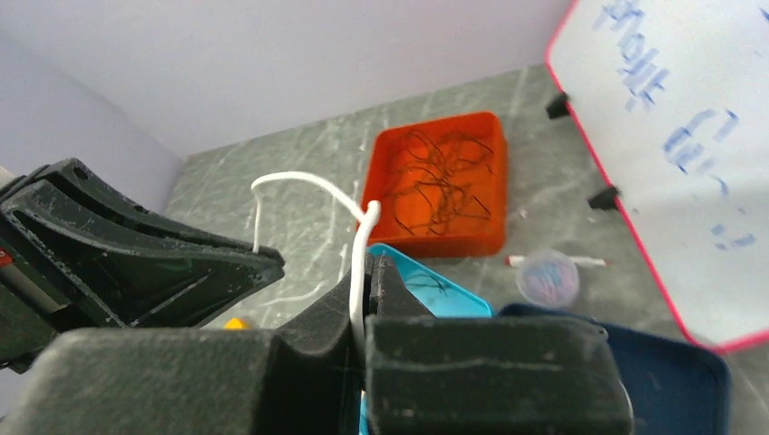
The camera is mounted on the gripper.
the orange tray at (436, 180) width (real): 0.19 meters
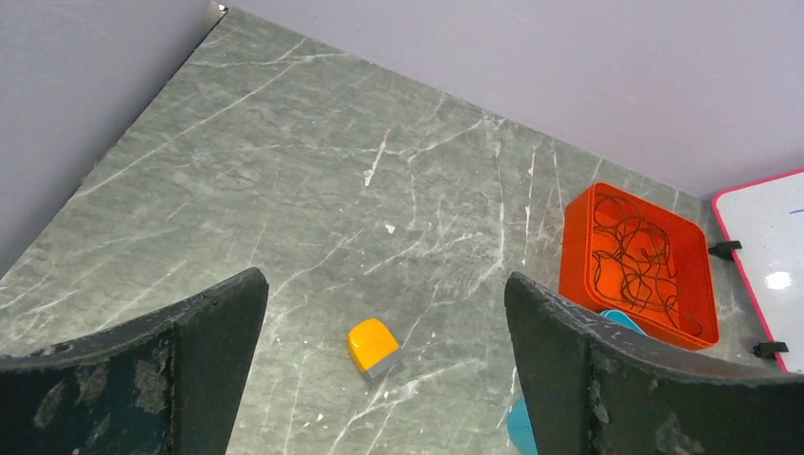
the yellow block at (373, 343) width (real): 0.04 meters
